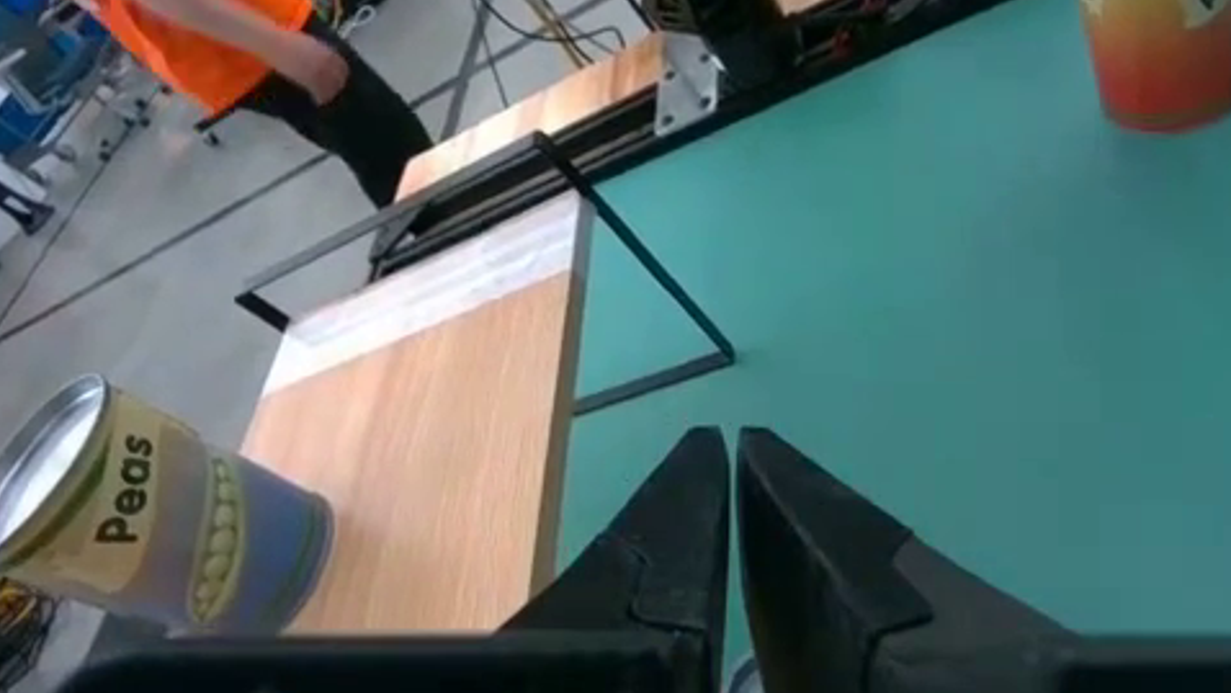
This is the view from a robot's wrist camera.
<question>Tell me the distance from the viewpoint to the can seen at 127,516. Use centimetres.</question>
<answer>27.0</answer>
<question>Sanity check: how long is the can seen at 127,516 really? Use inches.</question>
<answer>4.5</answer>
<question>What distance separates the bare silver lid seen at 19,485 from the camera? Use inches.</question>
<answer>10.7</answer>
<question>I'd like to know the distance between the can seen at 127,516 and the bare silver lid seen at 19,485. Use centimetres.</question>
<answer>3.8</answer>
